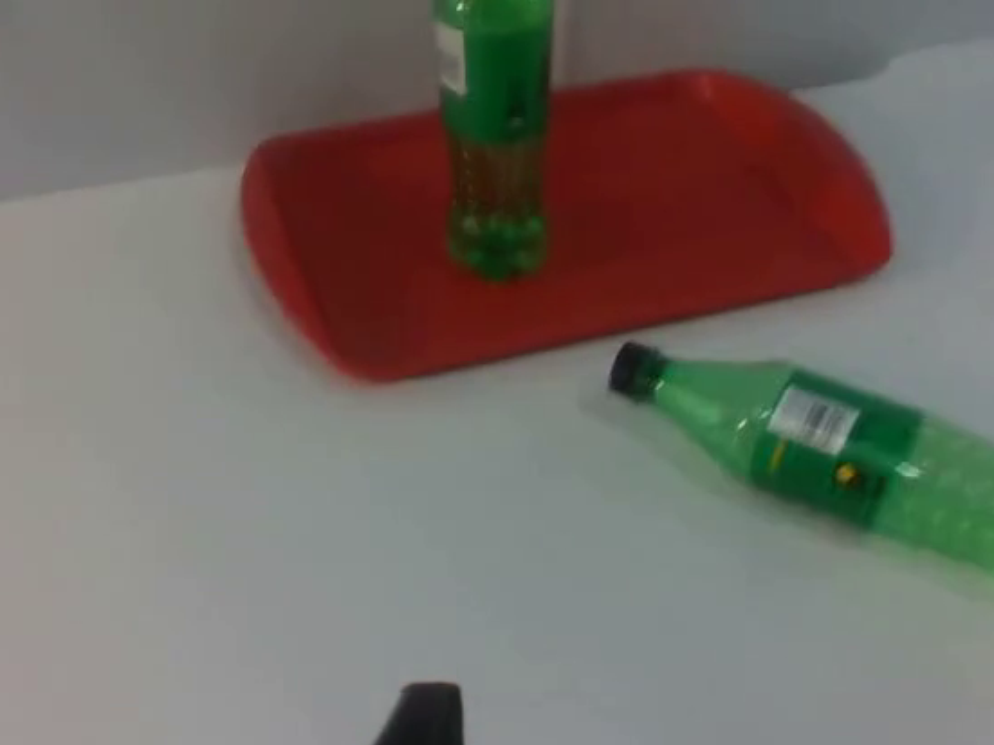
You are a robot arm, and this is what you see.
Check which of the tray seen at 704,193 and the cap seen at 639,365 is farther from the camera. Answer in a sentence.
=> Of the tray seen at 704,193 and the cap seen at 639,365, the more distant from the viewpoint is the tray.
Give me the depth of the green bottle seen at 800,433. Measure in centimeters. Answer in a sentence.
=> From the lens, the green bottle seen at 800,433 is about 50 centimeters away.
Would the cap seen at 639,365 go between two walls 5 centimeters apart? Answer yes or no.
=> Yes.
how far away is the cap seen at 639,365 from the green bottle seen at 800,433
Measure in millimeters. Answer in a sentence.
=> The green bottle seen at 800,433 and the cap seen at 639,365 are 91 millimeters apart.
